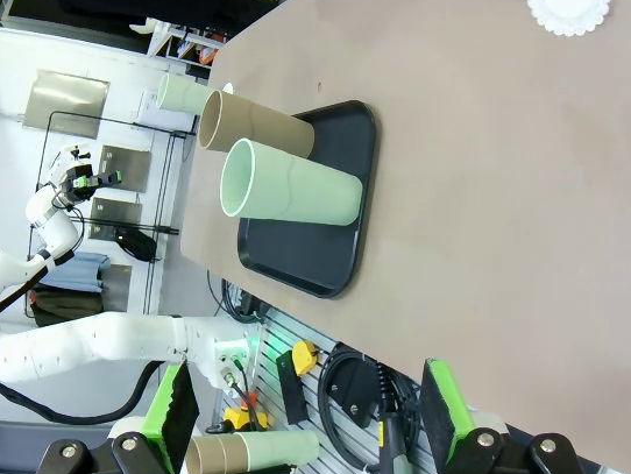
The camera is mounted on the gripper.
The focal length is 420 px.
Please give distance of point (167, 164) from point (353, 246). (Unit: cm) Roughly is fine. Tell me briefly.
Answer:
That's roughly 398 cm.
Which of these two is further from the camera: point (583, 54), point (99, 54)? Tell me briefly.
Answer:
My answer is point (99, 54).
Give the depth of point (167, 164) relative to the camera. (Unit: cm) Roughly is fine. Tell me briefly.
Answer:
Somewhere near 409 cm.
